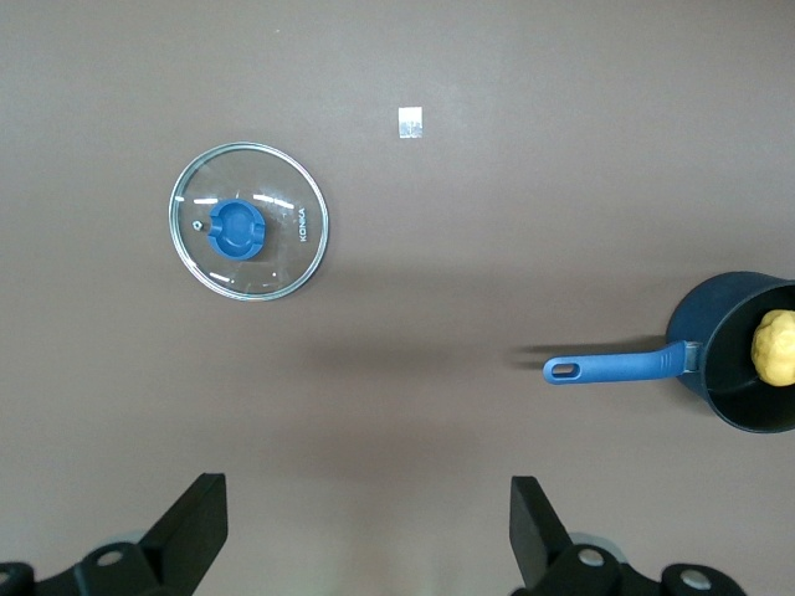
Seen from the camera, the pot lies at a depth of 56.3 cm.
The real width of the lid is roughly 17.0 cm.
